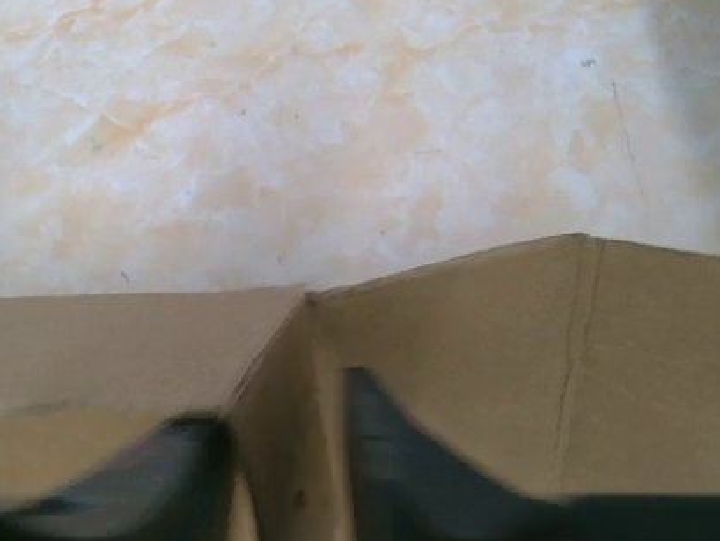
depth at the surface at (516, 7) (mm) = 379
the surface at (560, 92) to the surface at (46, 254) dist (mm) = 283
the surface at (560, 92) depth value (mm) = 359
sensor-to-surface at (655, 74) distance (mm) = 356
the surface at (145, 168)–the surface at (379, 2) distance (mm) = 159
